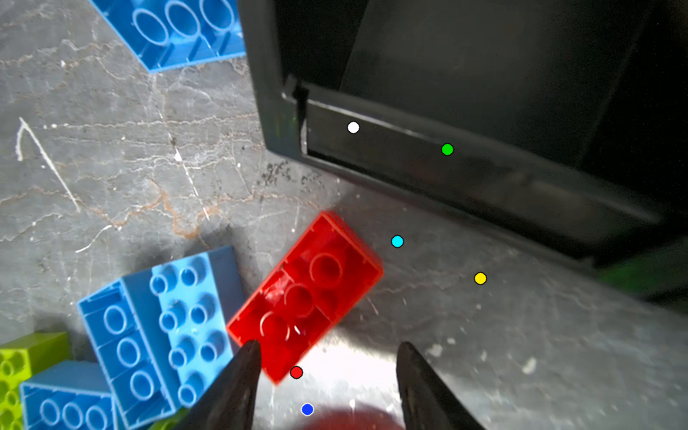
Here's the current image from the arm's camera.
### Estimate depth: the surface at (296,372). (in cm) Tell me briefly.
Estimated at 12.2 cm.

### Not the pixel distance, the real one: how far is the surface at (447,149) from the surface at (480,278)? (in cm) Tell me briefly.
Roughly 6.7 cm.

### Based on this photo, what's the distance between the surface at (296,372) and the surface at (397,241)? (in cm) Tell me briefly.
About 8.1 cm.

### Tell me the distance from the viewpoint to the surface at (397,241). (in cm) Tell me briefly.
Looks like 10.9 cm.

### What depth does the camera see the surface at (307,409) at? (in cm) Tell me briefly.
Close to 12.2 cm.

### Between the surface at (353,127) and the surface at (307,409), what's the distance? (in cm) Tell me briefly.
Around 12.9 cm, point to point.

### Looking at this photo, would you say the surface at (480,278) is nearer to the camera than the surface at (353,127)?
no

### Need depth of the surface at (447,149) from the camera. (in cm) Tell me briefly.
Approximately 6.2 cm.

